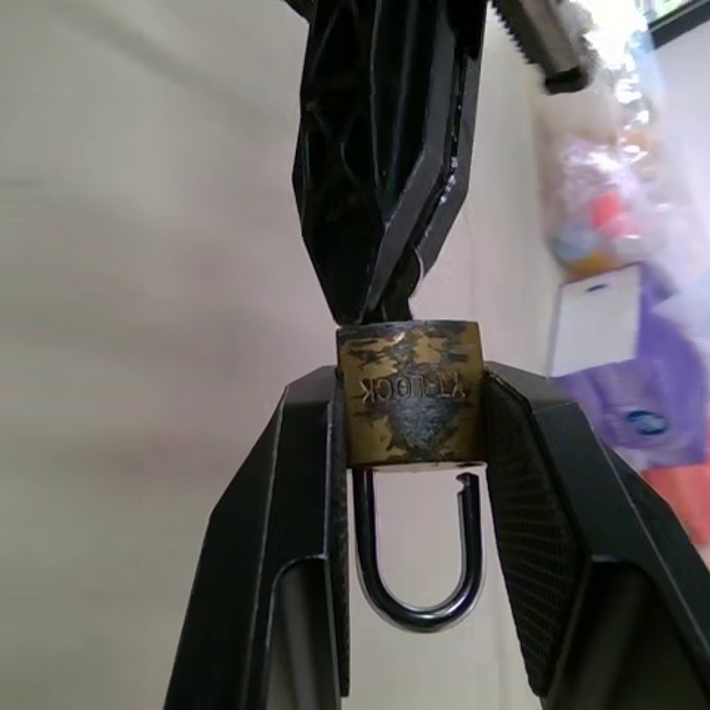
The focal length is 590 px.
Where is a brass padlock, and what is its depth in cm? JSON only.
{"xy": [410, 392], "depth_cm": 9.4}
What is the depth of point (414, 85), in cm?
9.9
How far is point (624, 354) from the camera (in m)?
0.354
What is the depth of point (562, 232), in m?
0.415
